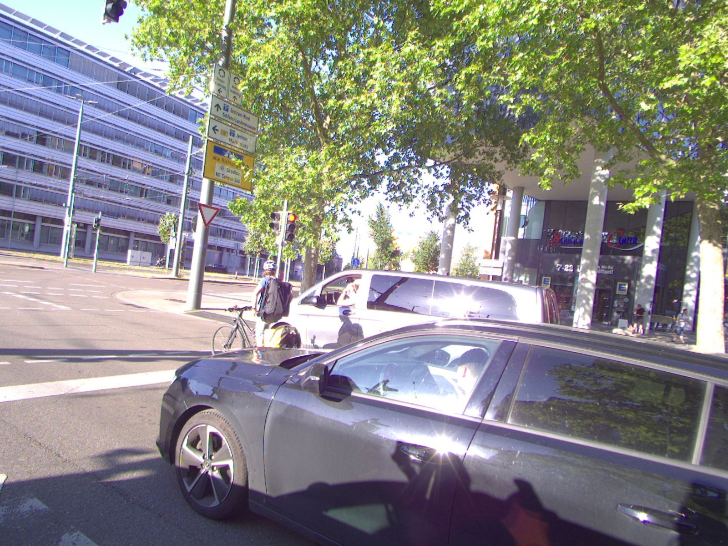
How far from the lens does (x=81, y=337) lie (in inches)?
304

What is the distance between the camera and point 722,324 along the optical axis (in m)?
11.6

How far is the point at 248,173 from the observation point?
14.7 m

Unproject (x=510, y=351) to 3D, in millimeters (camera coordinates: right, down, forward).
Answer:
(690, 358, 2154)

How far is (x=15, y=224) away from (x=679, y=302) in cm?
6748

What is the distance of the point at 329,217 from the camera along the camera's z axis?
16.9m

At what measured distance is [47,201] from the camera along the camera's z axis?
173 ft

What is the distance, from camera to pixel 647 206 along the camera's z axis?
11321mm

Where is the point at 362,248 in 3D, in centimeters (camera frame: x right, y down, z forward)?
(-24, -283, 5337)

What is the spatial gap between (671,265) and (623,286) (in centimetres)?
606

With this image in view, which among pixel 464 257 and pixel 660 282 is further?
pixel 464 257

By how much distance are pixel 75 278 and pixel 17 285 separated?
6.85 metres

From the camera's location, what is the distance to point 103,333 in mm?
8601

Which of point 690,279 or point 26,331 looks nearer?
point 26,331

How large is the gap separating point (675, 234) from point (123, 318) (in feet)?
123

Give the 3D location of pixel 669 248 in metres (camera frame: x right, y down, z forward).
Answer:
(22.63, -1.75, 34.69)

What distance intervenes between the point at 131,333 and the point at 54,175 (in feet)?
187

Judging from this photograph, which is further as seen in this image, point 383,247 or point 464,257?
point 464,257

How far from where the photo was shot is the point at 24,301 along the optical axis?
37.6 ft

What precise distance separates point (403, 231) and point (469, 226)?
28311 mm

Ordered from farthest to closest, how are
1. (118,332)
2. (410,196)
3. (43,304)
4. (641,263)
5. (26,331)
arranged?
(641,263) > (410,196) > (43,304) > (118,332) > (26,331)

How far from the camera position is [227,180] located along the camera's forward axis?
1489cm

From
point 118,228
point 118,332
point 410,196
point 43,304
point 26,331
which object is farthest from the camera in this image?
point 118,228
